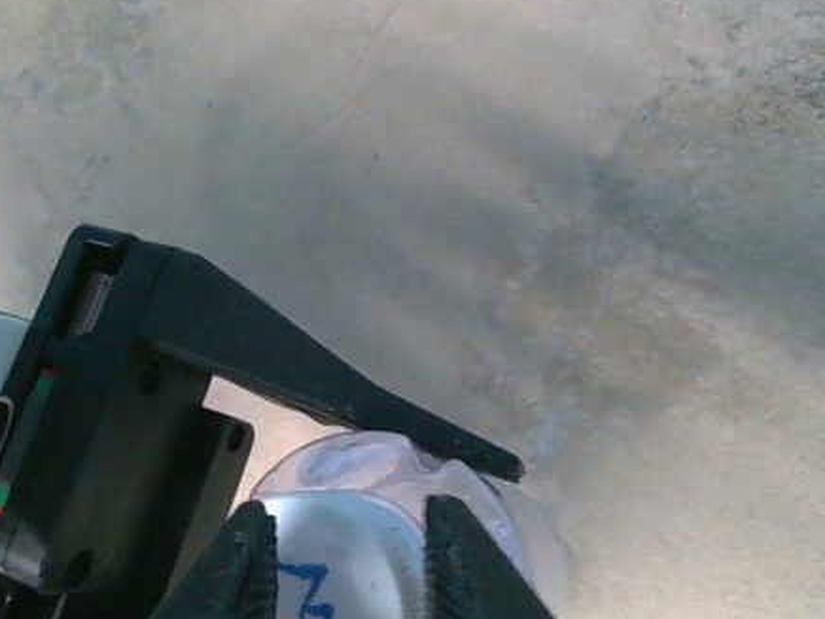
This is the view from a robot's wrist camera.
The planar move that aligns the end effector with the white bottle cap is 0.0 inches to the left and 0.3 inches down.
